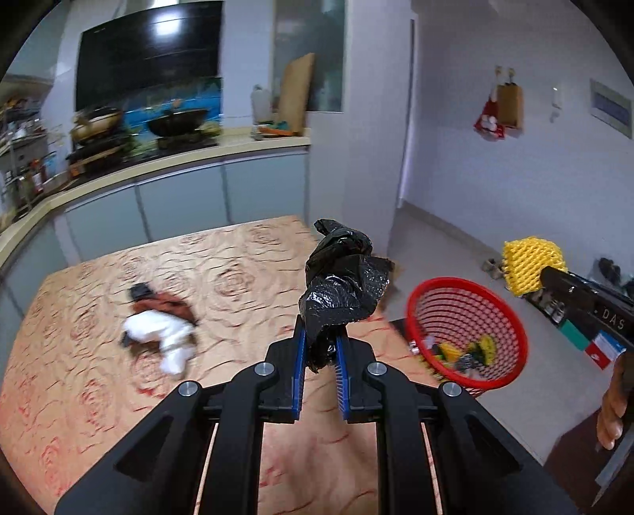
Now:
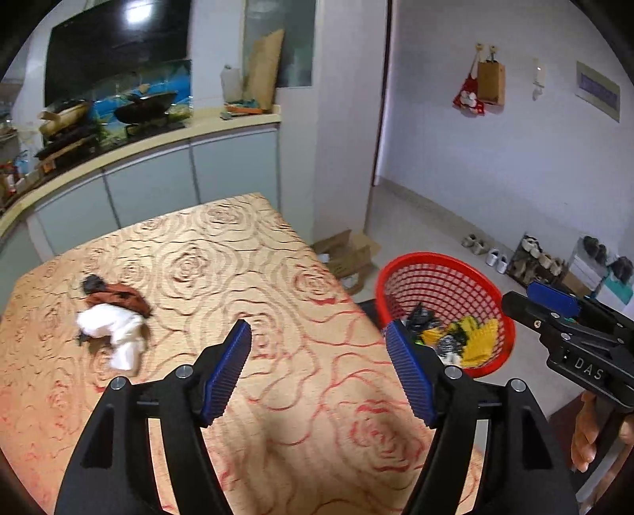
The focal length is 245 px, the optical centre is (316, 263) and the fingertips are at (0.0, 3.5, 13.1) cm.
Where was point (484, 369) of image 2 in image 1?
[494, 382]
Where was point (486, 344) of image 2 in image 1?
[501, 361]
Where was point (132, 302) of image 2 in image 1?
[184, 311]
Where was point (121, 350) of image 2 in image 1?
[170, 355]
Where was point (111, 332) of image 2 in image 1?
[161, 337]
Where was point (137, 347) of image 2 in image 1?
[186, 353]
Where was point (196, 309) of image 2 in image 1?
[244, 322]
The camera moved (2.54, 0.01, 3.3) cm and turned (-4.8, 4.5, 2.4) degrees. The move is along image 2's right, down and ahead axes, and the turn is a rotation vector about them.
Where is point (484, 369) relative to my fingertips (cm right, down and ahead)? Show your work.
In image 1: (494, 382)
Lens distortion: too large to triangulate
Depth by eye ≈ 19.6 cm
Right of the camera ≈ 17.9 cm
Down from the camera ≈ 11.2 cm
From the fingertips = (right, down, depth) − fingertips = (17.9, 11.2, 19.6) − (0.0, 3.5, 13.1) = (17.9, 7.7, 6.5) cm
If I closed now, would that point be between the fingertips? no
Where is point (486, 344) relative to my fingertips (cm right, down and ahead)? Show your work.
In image 1: (501, 361)
Lens distortion: too large to triangulate
Depth by eye ≈ 24.0 cm
Right of the camera ≈ 21.4 cm
Down from the camera ≈ 10.1 cm
From the fingertips = (right, down, depth) − fingertips = (21.4, 10.1, 24.0) − (0.0, 3.5, 13.1) = (21.4, 6.6, 10.9) cm
If I closed now, would that point be between the fingertips? no
